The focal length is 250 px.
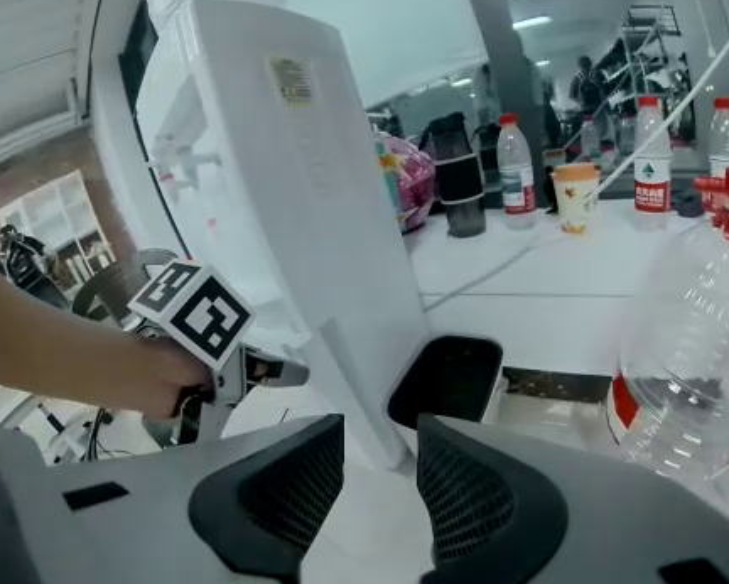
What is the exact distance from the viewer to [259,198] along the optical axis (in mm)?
257

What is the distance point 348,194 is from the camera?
1.208ft

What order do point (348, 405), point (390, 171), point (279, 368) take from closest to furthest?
point (279, 368) < point (348, 405) < point (390, 171)

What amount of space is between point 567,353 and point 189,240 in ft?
2.502

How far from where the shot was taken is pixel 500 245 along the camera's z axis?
0.441 meters

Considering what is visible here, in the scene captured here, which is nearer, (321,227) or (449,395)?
(321,227)

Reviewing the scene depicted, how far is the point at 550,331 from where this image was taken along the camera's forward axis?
0.415m

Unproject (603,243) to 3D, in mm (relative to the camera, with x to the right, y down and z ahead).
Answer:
(393, -79, 313)

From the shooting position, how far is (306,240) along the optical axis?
0.310 meters

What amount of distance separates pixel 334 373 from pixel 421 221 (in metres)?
0.437

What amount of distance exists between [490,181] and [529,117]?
229 mm

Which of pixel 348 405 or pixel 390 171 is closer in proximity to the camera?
pixel 348 405

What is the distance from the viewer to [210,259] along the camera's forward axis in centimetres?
44.6

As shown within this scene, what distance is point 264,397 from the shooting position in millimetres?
877

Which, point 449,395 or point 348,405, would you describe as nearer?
point 348,405

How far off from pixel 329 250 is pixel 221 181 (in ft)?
0.596

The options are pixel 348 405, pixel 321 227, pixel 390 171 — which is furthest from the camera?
pixel 390 171

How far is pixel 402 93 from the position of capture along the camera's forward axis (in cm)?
65.2

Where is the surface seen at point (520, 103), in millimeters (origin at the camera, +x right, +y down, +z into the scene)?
(343, -428, 429)

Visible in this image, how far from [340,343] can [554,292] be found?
381 millimetres

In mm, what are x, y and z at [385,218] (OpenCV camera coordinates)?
(37, -132, 443)

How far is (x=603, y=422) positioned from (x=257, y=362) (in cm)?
63.7

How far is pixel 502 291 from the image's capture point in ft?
1.459
